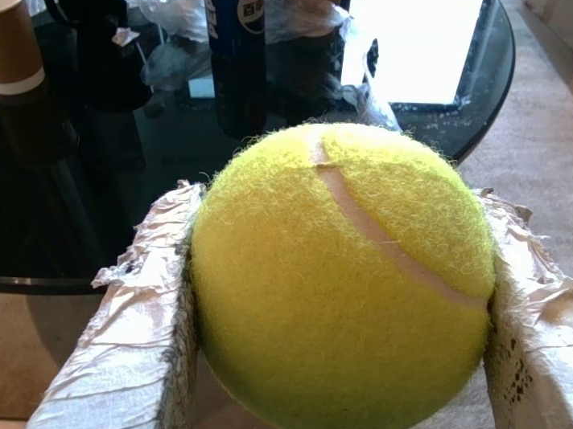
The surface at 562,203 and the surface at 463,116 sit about 65.2cm from each other.
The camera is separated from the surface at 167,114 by 54.5cm.
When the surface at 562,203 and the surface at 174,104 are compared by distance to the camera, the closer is the surface at 174,104.
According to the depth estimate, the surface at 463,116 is 54.5cm from the camera.
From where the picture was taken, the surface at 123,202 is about 45.5cm away.
